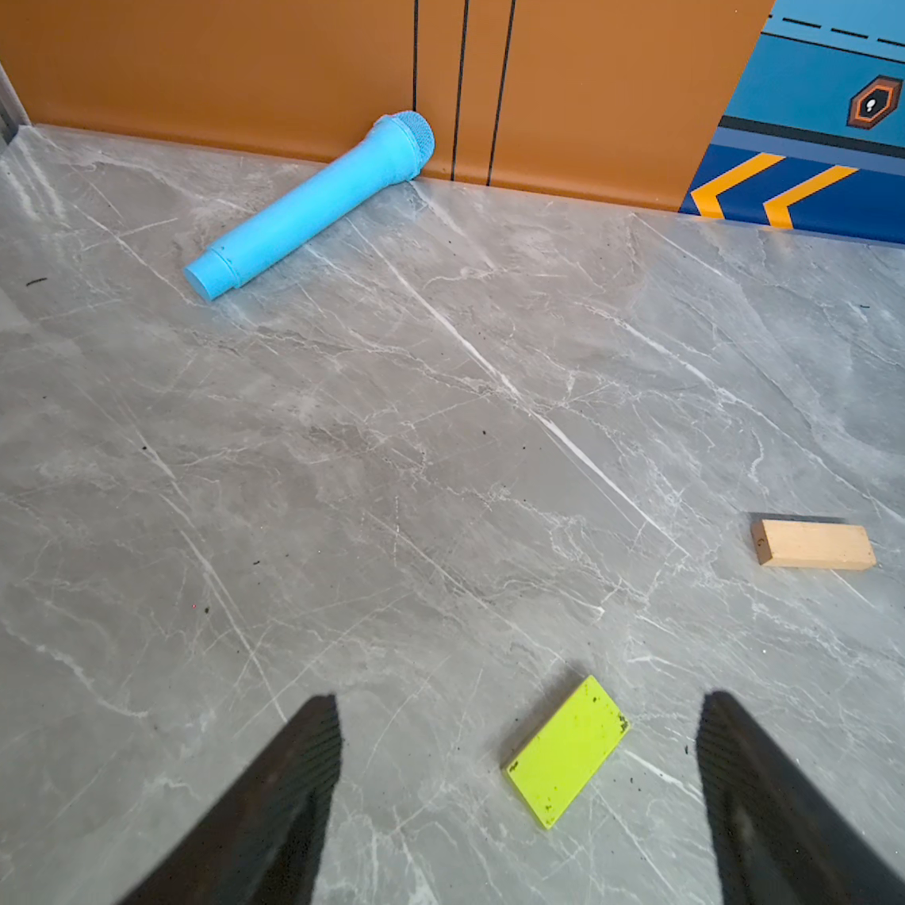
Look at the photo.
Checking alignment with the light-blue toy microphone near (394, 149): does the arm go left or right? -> left
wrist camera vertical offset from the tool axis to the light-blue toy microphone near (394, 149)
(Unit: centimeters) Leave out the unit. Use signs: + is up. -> 8
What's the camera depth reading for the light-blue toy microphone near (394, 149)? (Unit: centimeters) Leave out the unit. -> 44
